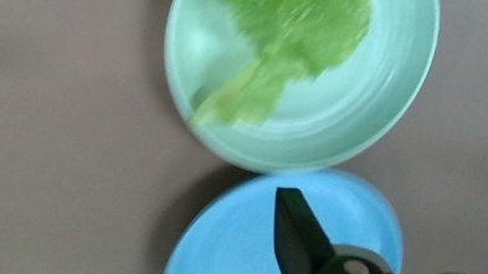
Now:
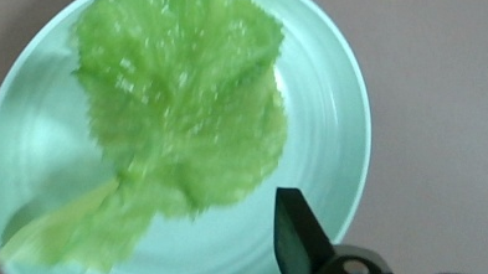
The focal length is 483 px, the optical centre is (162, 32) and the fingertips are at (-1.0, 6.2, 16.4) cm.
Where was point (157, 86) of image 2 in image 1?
out of view
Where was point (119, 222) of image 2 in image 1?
[264, 88]
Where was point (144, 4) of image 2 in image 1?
out of view
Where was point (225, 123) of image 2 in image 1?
[323, 7]
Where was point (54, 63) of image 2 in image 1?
out of view
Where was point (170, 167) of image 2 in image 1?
[291, 46]
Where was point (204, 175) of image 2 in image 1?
[316, 46]
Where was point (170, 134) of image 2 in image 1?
[286, 22]
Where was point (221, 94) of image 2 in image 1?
out of view
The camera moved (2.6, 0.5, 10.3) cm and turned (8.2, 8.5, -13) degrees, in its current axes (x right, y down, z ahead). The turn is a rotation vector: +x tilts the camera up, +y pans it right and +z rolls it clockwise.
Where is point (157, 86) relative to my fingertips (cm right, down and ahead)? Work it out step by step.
Same point in image 1: out of view, so can't triangulate
Depth ≈ 23.0 cm
Right of the camera = (x - centre x) × depth / focal length = (157 - 162) × 23.0 / 483 = -0.2 cm
Down from the camera = (y - centre y) × depth / focal length = (86 - 32) × 23.0 / 483 = 2.6 cm
From the fingertips = (right, down, depth) - fingertips = (-0.2, 2.6, 23.0) - (-1.0, 6.2, 16.4) = (0.8, -3.6, 6.6) cm
Between the fingers? no
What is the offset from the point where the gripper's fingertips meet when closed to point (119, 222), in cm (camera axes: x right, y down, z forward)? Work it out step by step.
Same point in image 1: (264, 88)
Lens distortion: small
Without the rotation = (264, 88) rotated by (-8.2, -8.5, 13) degrees = (170, 172)
Parallax in x = 170 - 119 = 51 px
Pixels from centre = 170 - 162 = 8 px
Depth = (focal length × move right - pixels from centre × move ahead) / parallax = (483 × 2.6 - 8 × 10.3) / 51 = (1255.8 - 82.4) / 51 = 1173.4 / 51 = 23.0 cm
Right of the camera = (x - centre x) × depth / focal length = (119 - 162) × 23.0 / 483 = -2.0 cm
Down from the camera = (y - centre y) × depth / focal length = (222 - 32) × 23.0 / 483 = 9.0 cm
From the fingertips = (right, down, depth) - fingertips = (-2.0, 9.0, 23.0) - (-1.0, 6.2, 16.4) = (-1.0, 2.8, 6.6) cm
Between the fingers? no
